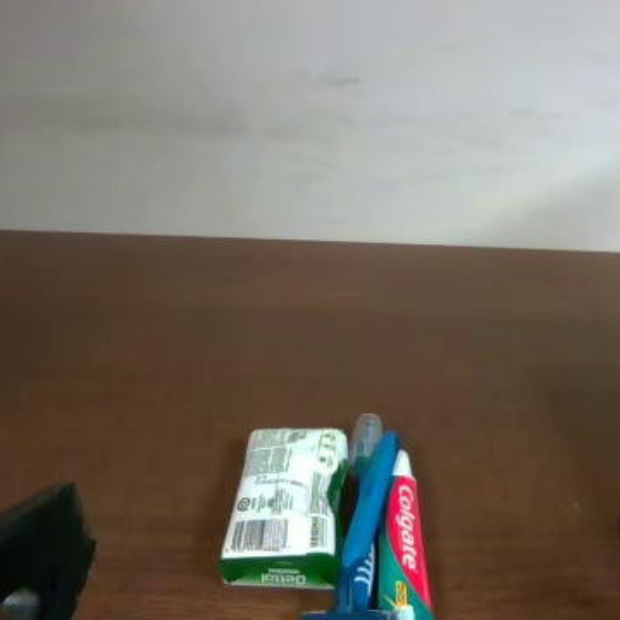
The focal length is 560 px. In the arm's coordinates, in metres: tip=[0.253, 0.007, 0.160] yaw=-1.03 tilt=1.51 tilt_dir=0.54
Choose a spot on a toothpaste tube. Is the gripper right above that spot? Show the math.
Toothpaste tube: pixel (403, 534)
Spot straight below the gripper: below the picture
Gap right in the picture: about 0.024 m
Gap up in the picture: about 0.114 m
Picture right, in the arm's axes = (cos(yaw), sin(yaw)) = (cos(-1.03), sin(-1.03)) = (0.515, -0.857)
Picture up, in the arm's axes = (-sin(yaw), cos(yaw)) = (0.857, 0.515)
Move = gap right * picture right + gap up * picture up = 0.024 * (0.515, -0.857) + 0.114 * (0.857, 0.515) = (0.110, 0.038) m
Goal = tip + move = (0.253, 0.007) + (0.110, 0.038) = (0.363, 0.045) m
Length of the move = sqrt(0.110^2 + 0.038^2) = 0.116 m
Lined up (within 0.02 m)? 0.116 >= 0.02, so no
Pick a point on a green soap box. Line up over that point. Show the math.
Green soap box: pixel (279, 507)
Spot straight below the gripper: below the picture
Gap right in the picture: about -0.036 m
Gap up in the picture: about 0.119 m
Picture right, in the arm's axes = (cos(yaw), sin(yaw)) = (cos(-1.03), sin(-1.03)) = (0.515, -0.857)
Picture up, in the arm's axes = (-sin(yaw), cos(yaw)) = (0.857, 0.515)
Move = gap right * picture right + gap up * picture up = -0.036 * (0.515, -0.857) + 0.119 * (0.857, 0.515) = (0.083, 0.092) m
Goal = tip + move = (0.253, 0.007) + (0.083, 0.092) = (0.336, 0.099) m
Length of the move = sqrt(0.083^2 + 0.092^2) = 0.124 m
Lined up already (within 0.02 m)? 0.124 >= 0.02, so no
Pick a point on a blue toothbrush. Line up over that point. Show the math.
Blue toothbrush: pixel (365, 515)
Spot straight below the gripper: below the picture
Gap right in the picture: about 0.005 m
Gap up in the picture: about 0.119 m
Picture right, in the arm's axes = (cos(yaw), sin(yaw)) = (cos(-1.03), sin(-1.03)) = (0.515, -0.857)
Picture up, in the arm's axes = (-sin(yaw), cos(yaw)) = (0.857, 0.515)
Move = gap right * picture right + gap up * picture up = 0.005 * (0.515, -0.857) + 0.119 * (0.857, 0.515) = (0.105, 0.057) m
Goal = tip + move = (0.253, 0.007) + (0.105, 0.057) = (0.358, 0.064) m
Length of the move = sqrt(0.105^2 + 0.057^2) = 0.119 m
Lined up already (within 0.02 m)? 0.119 >= 0.02, so no
